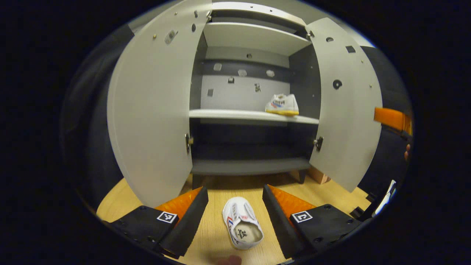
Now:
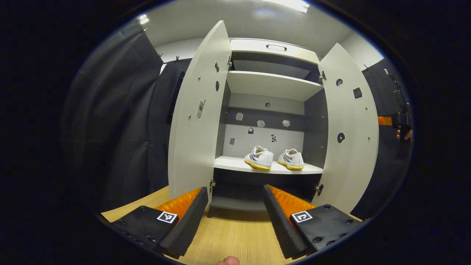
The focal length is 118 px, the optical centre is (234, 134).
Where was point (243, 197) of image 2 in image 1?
[228, 156]
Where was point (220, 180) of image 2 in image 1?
[200, 139]
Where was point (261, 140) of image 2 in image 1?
[244, 90]
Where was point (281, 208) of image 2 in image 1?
on the gripper
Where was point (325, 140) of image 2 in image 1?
[318, 88]
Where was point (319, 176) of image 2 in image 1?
[315, 127]
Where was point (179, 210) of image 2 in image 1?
on the gripper
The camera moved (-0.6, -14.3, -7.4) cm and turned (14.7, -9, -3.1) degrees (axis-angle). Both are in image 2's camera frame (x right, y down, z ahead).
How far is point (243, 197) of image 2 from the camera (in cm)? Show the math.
In image 1: (228, 156)
Lens distortion: too large to triangulate
Depth: about 56.9 cm
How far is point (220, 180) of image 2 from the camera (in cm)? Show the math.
In image 1: (200, 139)
Lens distortion: too large to triangulate
Depth: about 73.0 cm
